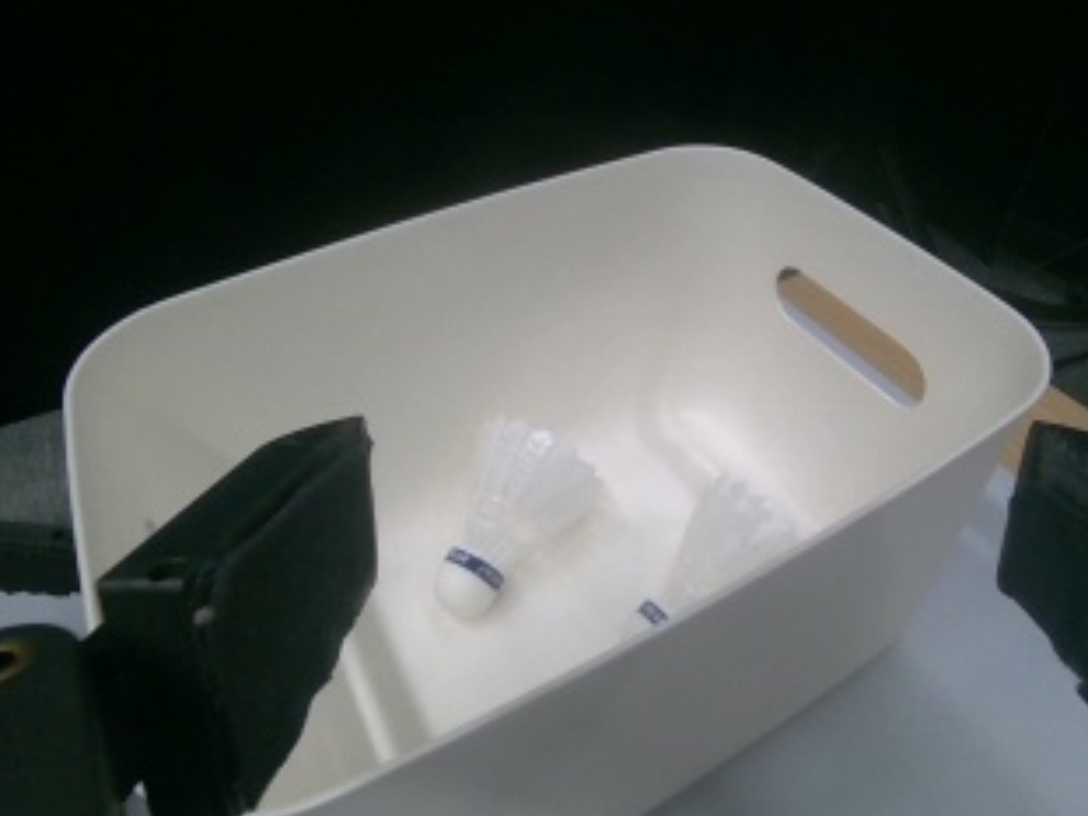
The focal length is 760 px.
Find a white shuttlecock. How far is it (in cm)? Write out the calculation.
Position in the image: (537, 481)
Opposite edges: (494, 600), (552, 431)
Size in pixels = √((552 - 494)² + (600 - 431)²) = 179 px
Real size ≈ 7.6 cm
Distance from the camera = focal length × real size / size in pixels = 760 × 7.6 / 179 = 32.3 cm
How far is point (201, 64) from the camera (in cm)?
99.9
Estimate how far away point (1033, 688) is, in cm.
30.1
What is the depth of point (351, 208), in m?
1.222
